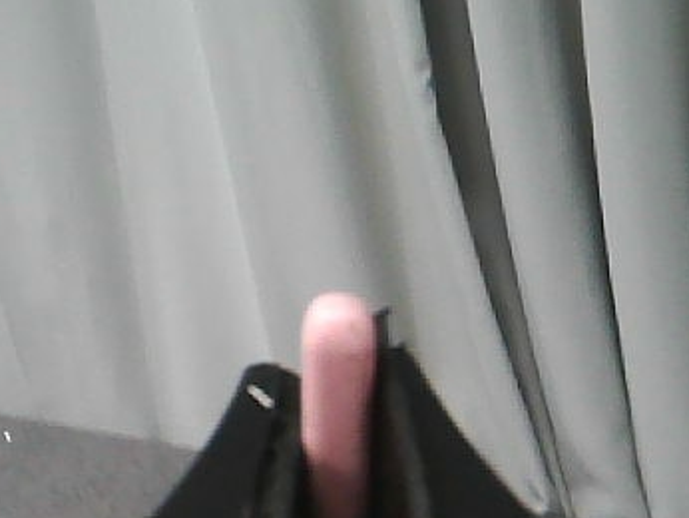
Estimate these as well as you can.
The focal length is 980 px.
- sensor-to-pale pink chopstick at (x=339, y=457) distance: 10 centimetres
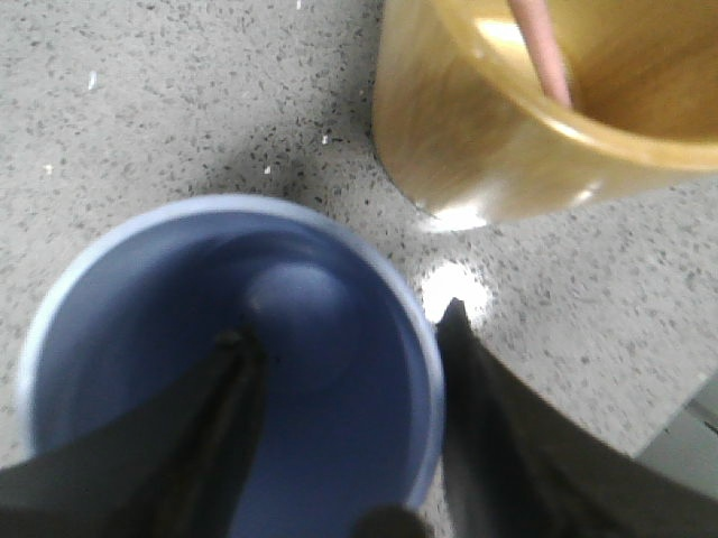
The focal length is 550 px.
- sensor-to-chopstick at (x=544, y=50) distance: 11 centimetres
